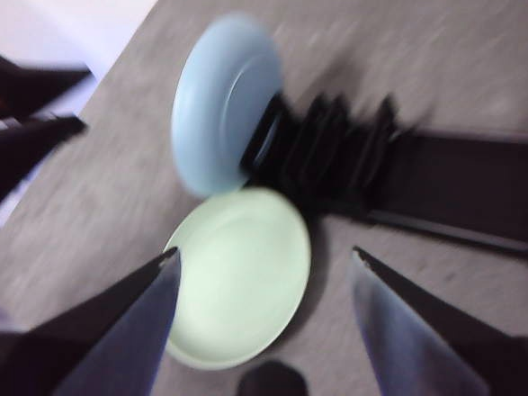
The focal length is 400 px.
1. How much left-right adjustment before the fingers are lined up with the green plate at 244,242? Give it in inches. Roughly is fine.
left 1 in
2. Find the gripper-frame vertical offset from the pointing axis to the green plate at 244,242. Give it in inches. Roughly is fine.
down 7 in
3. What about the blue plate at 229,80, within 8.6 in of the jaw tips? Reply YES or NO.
NO
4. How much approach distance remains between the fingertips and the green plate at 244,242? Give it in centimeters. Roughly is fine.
~31 cm
